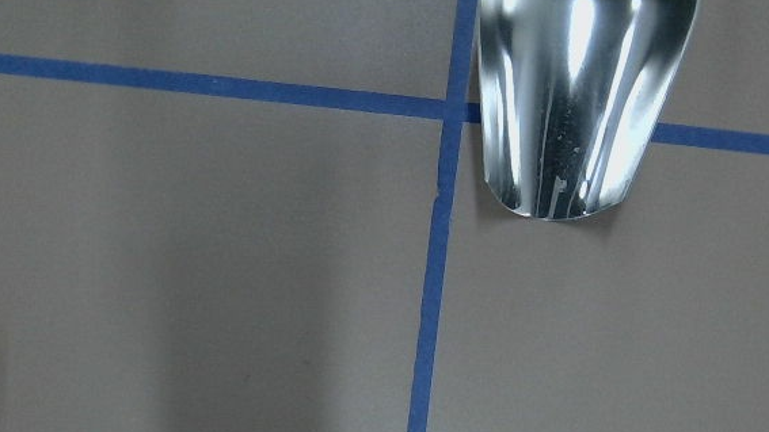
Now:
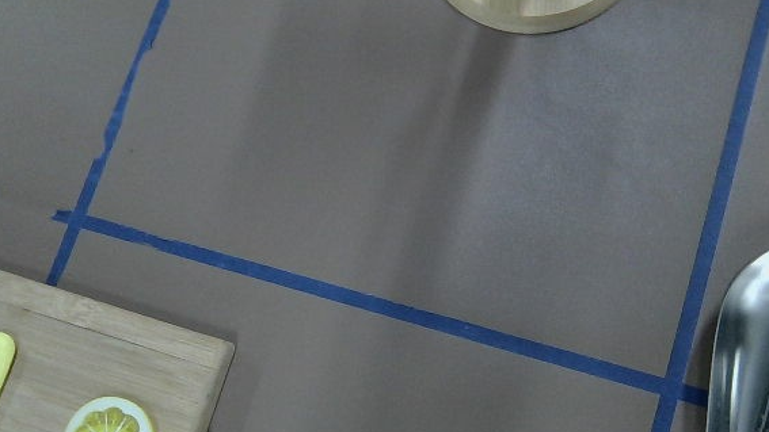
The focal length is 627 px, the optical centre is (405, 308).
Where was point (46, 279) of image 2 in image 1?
out of view
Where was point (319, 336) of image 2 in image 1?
[43, 126]
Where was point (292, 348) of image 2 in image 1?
[14, 147]
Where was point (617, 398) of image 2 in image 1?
[397, 134]
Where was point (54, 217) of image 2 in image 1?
out of view
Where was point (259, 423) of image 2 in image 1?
[0, 241]
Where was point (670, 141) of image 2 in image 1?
out of view
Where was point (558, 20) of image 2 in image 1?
out of view
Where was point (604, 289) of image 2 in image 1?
[364, 6]
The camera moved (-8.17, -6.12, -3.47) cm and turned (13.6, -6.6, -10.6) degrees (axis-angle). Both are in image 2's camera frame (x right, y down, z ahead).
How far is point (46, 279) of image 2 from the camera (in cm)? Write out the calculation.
Match in image 1: out of view, so can't triangulate
Depth by eye: about 42.7 cm
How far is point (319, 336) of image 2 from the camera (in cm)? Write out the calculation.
Match in image 1: (43, 126)
Lens distortion: small
Corrected for the turn = (43, 126) rotated by (-13.6, 6.6, 10.6) degrees = (170, 234)
Parallax in x = 170 - 319 = -149 px
Pixels from centre = 170 - 405 = -235 px
Depth = (focal length * move right - pixels from centre * move ahead) / parallax = (627 * (-8.17) - (-235) * (-3.47)) / (-149) = (-5122.59 - 815.45) / (-149) = -5938.04 / (-149) = 39.9 cm
